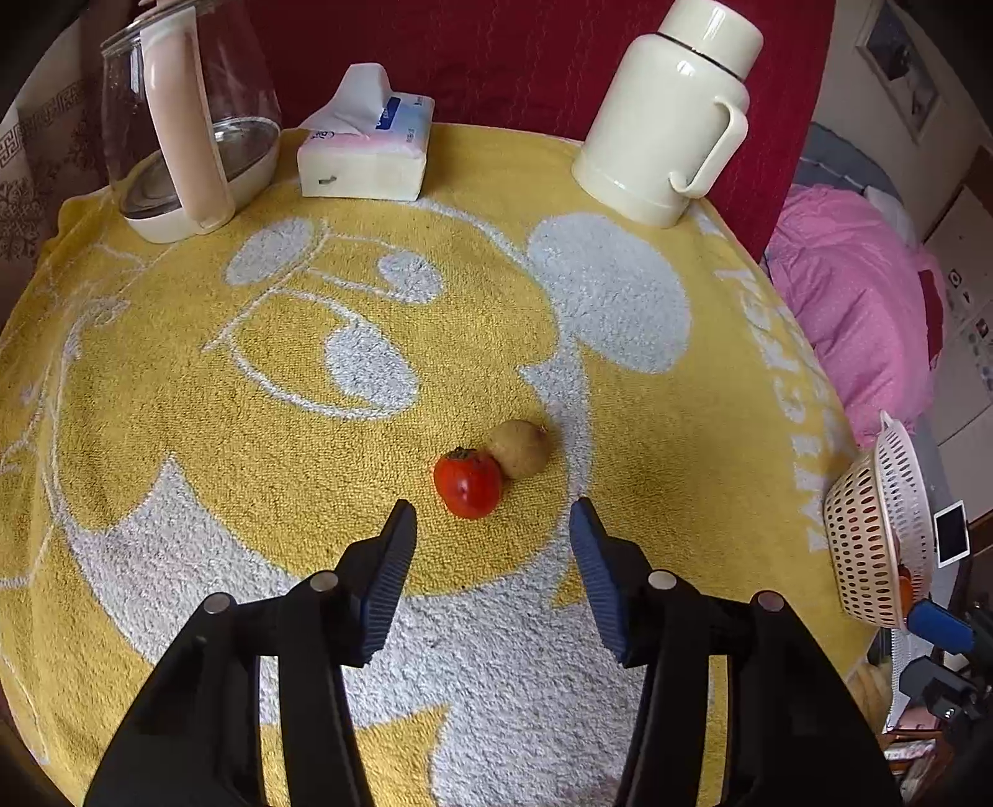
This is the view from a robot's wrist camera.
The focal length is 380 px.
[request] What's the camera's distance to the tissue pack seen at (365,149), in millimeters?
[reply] It's roughly 207 millimeters from the lens.
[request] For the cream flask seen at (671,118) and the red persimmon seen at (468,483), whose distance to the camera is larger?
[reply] The cream flask is the more distant one.
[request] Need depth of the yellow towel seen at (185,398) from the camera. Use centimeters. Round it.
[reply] 15 centimeters, roughly.
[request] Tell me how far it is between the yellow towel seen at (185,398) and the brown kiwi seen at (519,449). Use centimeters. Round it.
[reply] Approximately 17 centimeters.
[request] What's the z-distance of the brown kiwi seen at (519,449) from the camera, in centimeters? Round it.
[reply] 16 centimeters from the camera.
